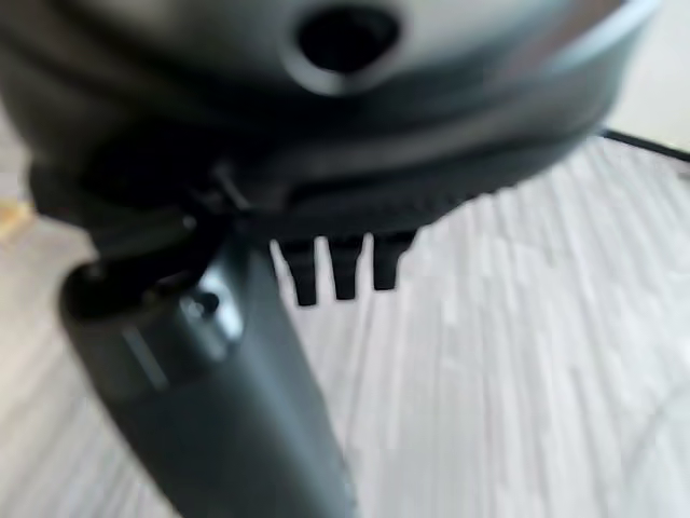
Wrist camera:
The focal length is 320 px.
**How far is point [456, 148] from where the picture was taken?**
0.048 m.

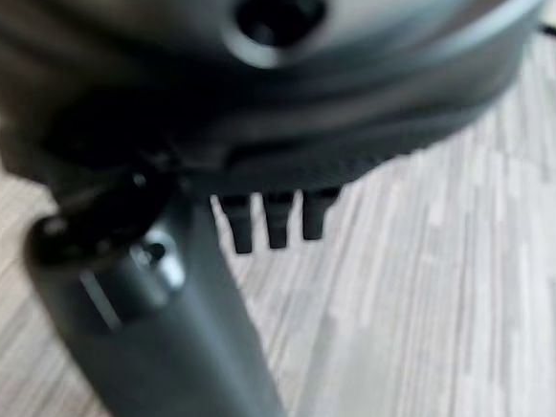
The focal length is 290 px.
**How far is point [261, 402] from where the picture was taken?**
0.080 m.

